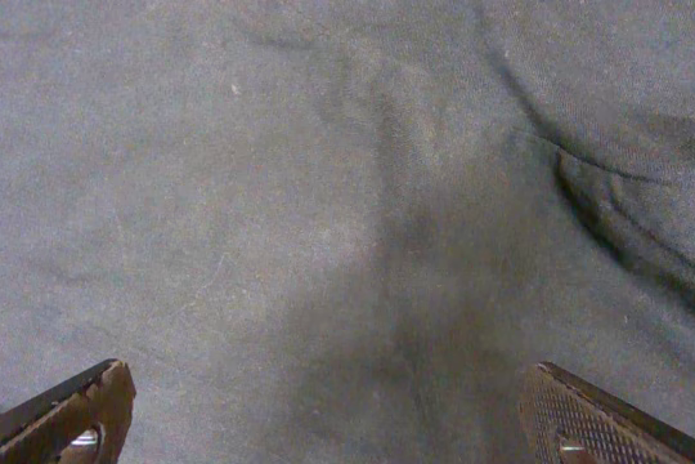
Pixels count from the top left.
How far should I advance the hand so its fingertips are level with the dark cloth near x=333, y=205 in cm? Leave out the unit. 8.9
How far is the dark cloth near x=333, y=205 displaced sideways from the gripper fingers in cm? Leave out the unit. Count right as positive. 0.3
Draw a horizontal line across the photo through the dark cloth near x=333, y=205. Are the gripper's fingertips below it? yes
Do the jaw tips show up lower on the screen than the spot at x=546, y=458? no
